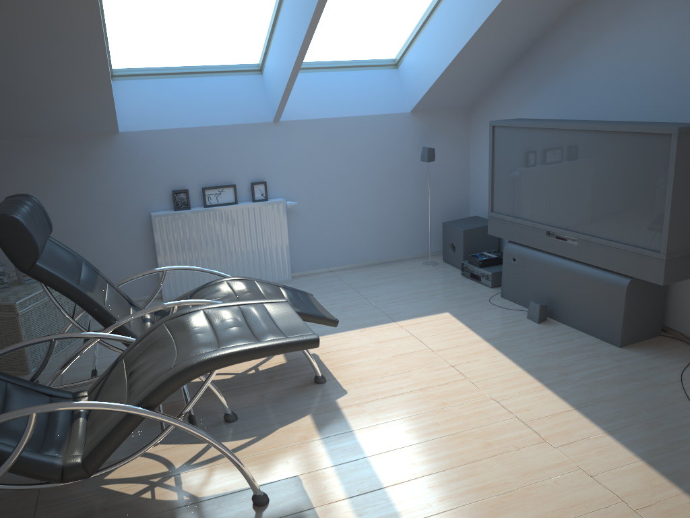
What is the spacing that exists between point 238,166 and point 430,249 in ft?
7.29

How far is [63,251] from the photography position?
3.60 meters

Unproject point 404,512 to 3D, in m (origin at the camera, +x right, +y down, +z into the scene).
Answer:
(0.25, 1.08, 2.55)

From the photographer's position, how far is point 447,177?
6.22 metres

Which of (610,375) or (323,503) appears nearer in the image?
(323,503)

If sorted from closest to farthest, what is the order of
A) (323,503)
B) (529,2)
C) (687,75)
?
(323,503), (687,75), (529,2)

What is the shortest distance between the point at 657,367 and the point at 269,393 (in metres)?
2.39

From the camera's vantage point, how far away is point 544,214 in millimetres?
4498

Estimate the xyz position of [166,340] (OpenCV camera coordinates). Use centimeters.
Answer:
(-85, 39, 285)

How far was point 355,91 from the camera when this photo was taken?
5.80 m

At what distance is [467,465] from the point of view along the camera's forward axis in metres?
2.85

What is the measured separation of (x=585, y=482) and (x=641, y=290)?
1735mm

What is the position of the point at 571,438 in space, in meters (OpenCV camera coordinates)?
(1.14, 0.90, 3.01)

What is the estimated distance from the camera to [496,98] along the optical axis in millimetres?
5681

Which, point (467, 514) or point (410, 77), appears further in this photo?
point (410, 77)

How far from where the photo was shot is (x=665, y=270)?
3.63 m

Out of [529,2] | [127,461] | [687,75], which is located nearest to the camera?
[127,461]

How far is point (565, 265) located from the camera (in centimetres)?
435

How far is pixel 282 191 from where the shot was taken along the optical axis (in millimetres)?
5644

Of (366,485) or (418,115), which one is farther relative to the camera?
(418,115)

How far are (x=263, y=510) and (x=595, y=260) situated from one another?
9.14ft

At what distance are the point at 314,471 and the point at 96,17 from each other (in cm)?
288

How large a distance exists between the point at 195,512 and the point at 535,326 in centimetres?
280
